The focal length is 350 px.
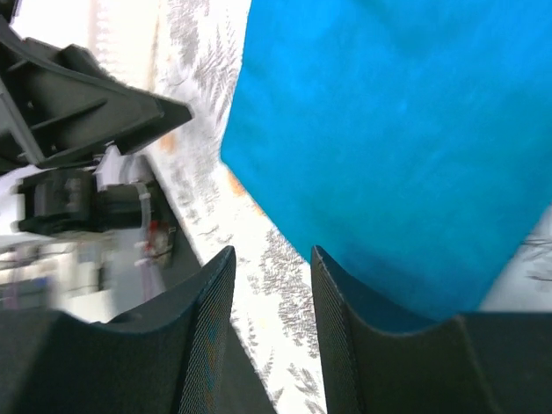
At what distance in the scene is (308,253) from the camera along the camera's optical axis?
0.634 ft

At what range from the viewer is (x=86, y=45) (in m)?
0.401

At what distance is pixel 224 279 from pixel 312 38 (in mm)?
129

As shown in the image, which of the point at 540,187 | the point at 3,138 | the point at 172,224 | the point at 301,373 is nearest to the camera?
the point at 540,187

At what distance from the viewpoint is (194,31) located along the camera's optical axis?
34.0 cm

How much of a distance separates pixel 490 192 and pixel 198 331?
10.1cm

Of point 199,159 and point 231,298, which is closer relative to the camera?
point 231,298

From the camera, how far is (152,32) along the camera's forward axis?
0.441 meters

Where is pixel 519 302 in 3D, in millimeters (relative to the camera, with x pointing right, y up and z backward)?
(80, -31, -112)

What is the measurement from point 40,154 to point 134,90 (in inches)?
2.82

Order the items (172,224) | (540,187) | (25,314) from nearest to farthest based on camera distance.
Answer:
(25,314), (540,187), (172,224)

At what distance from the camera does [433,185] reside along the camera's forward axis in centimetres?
12.9

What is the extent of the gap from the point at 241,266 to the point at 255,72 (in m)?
0.144

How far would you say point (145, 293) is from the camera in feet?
1.808

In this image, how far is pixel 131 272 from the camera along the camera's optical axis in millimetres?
640

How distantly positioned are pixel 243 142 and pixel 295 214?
0.075m

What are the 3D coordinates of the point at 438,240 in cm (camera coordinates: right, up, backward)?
(6.1, -1.3, -12.9)

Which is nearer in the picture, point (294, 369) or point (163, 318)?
point (163, 318)

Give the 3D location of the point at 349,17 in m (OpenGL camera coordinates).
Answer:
(0.032, 0.083, -0.150)

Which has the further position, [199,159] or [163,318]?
[199,159]

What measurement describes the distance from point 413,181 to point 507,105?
0.041 meters

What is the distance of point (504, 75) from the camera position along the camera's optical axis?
4.13 inches

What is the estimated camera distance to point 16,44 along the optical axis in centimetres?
21.4
